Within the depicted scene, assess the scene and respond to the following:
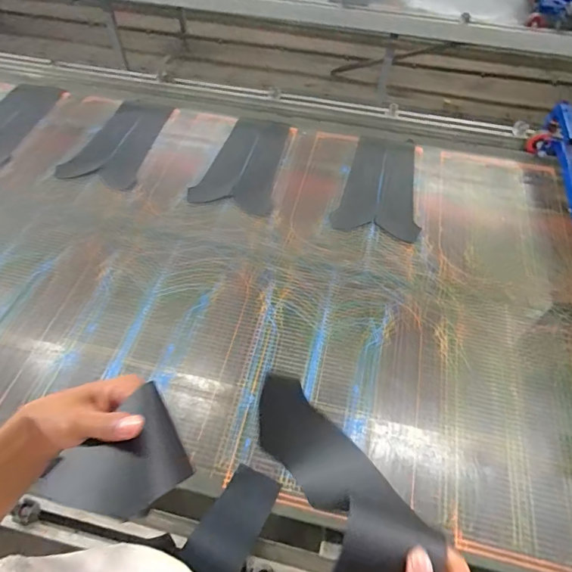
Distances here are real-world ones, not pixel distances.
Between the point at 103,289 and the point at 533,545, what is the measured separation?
0.942 meters

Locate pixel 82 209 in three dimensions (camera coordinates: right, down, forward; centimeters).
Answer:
(-52.3, -19.7, 110.1)

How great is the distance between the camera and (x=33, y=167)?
123.3 cm

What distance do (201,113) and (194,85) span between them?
0.099 metres

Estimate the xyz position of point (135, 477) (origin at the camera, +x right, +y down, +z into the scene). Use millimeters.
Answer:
(-107, 137, 307)

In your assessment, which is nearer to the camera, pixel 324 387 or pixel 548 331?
pixel 324 387

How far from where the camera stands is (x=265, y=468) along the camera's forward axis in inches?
29.91

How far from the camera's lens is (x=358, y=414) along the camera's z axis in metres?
0.815

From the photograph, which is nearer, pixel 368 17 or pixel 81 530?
pixel 81 530

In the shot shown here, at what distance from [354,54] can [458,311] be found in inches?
81.68

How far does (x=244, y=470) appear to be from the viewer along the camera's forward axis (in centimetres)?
75.8

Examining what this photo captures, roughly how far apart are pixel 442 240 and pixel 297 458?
71.7 centimetres

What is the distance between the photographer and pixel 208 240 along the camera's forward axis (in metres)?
1.044

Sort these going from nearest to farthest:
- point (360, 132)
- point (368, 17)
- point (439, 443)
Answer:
point (439, 443) → point (360, 132) → point (368, 17)

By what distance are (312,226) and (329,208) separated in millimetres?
79

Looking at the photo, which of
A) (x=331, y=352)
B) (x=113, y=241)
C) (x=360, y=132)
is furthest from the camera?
(x=360, y=132)

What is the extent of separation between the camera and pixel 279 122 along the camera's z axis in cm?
133.0

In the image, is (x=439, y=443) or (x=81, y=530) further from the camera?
(x=439, y=443)

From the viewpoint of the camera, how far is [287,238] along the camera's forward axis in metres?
1.059

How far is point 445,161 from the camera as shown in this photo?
127.1 cm

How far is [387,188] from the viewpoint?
116.5 centimetres

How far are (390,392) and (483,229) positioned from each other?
0.549 meters

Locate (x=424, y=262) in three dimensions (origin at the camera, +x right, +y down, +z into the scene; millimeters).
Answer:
(330, -57, 1026)
